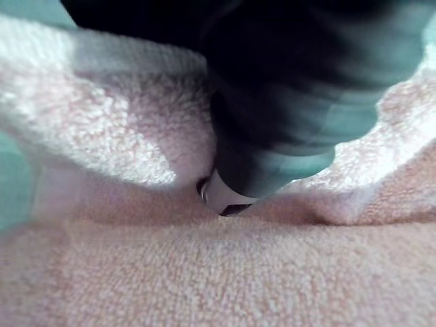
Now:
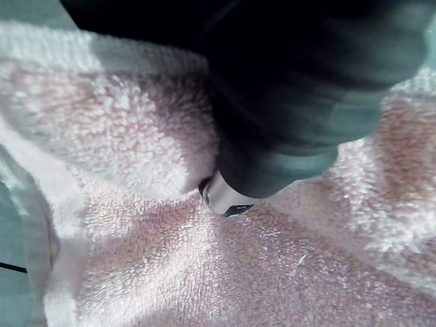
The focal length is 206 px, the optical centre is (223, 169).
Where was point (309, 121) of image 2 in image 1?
on the gripper
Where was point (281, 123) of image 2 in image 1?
on the gripper
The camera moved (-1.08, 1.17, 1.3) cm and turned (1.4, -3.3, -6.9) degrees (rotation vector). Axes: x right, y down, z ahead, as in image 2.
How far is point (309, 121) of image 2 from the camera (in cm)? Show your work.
Same point in image 1: it moves with the camera, so can't triangulate
Estimated depth: about 6.7 cm
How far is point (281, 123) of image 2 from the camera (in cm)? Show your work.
Same point in image 1: it moves with the camera, so can't triangulate
Estimated depth: about 6.6 cm
